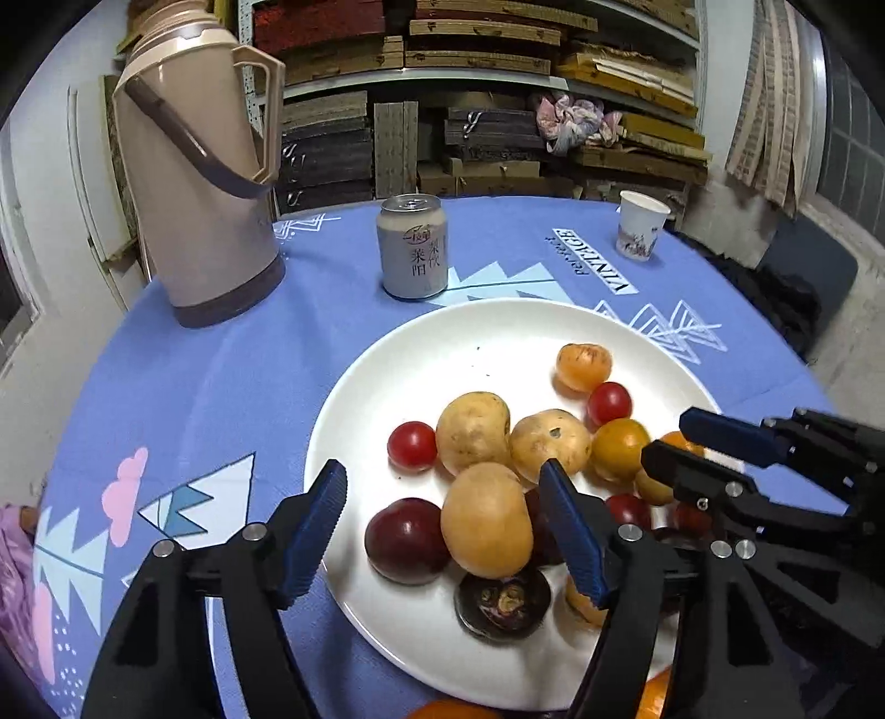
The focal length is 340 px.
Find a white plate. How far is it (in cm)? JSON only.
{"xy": [388, 387], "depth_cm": 21.4}
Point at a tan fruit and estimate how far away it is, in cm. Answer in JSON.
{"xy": [487, 520], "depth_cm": 11.9}
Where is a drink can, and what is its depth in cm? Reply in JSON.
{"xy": [412, 249], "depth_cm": 27.7}
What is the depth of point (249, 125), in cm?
23.4
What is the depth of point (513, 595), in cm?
11.8
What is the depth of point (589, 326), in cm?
24.1
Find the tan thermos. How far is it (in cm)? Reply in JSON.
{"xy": [205, 183], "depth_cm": 21.4}
